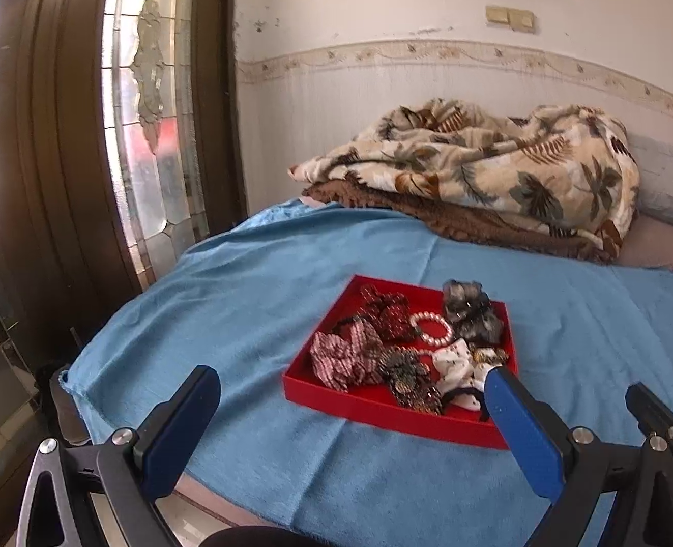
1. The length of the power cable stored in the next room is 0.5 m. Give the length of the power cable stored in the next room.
The power cable is 0.5 m long.
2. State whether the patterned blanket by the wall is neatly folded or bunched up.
The patterned blanket is bunched up in a heap.
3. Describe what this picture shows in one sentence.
Gripper jaws reach toward a red tray of hair accessories on a blue cloth, with a patterned blanket heaped behind it against a wall.
4. How far back from the lens is the red tray seen at 351,397?
26.4 cm
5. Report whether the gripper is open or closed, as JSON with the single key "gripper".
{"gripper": "open"}
